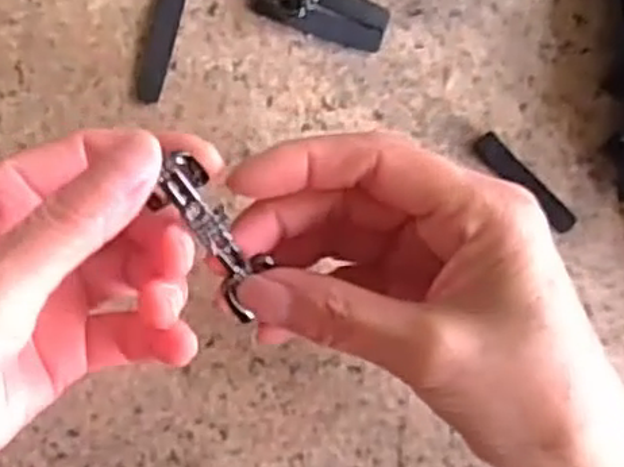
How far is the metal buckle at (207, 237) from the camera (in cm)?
24.6
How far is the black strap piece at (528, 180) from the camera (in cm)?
32.8
